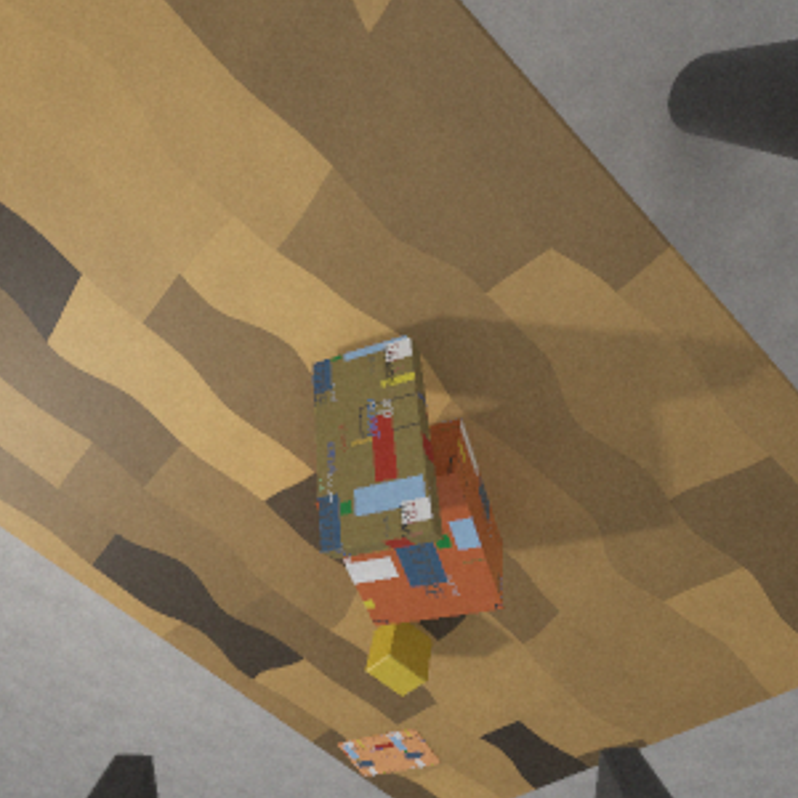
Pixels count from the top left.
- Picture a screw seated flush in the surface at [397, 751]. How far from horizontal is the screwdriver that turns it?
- 90°.
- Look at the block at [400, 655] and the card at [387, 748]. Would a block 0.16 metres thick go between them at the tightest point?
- No.
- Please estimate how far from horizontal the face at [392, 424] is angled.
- 52°.
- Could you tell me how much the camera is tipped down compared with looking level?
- 63°.
